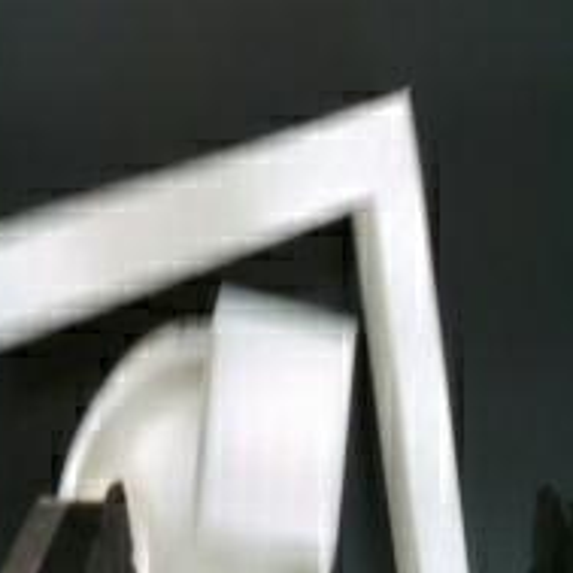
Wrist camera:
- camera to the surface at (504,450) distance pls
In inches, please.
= 9.1
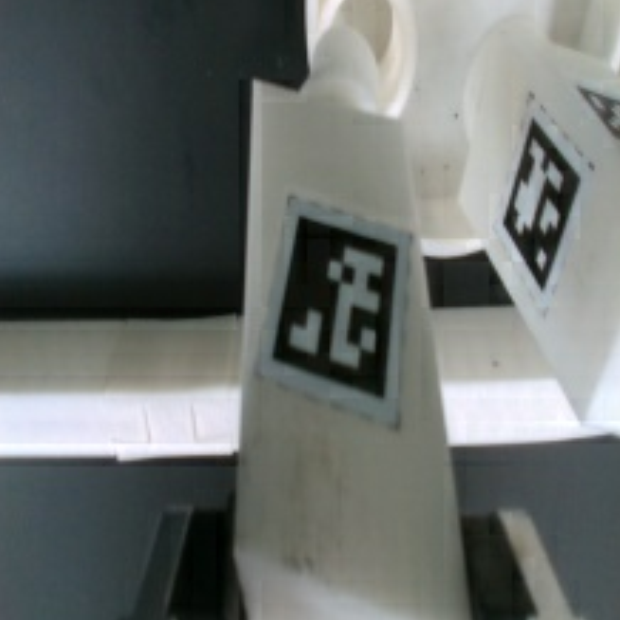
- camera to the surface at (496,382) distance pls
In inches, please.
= 7.2
